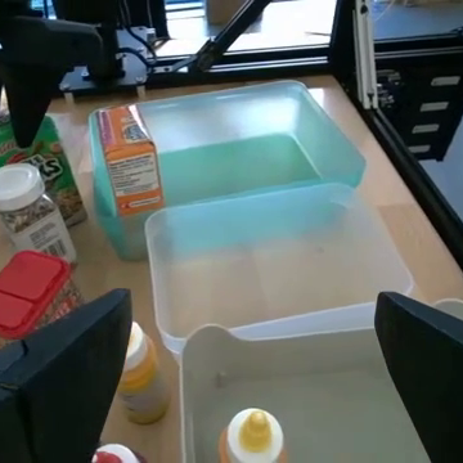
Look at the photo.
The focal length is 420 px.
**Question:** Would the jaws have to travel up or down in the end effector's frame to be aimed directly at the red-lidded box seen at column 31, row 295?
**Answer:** Down

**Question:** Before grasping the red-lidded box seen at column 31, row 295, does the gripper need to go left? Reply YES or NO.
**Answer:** YES

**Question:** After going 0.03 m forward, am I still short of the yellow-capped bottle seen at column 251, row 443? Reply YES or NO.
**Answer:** YES

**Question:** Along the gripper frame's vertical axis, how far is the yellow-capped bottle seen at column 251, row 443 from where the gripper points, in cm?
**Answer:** Down 10.5 cm

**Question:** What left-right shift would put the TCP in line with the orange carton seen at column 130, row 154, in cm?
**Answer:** Left 7.6 cm

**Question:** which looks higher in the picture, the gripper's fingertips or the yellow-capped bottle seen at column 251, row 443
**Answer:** The gripper's fingertips

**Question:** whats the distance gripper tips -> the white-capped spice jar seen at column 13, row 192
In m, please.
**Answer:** 0.276 m

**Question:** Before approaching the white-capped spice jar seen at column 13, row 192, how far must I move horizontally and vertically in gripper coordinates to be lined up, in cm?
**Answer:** Left 16.7 cm / down 2.3 cm

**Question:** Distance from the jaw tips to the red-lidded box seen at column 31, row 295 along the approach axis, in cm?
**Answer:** 15.6 cm

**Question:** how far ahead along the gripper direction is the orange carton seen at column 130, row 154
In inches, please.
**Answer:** 9.1 in

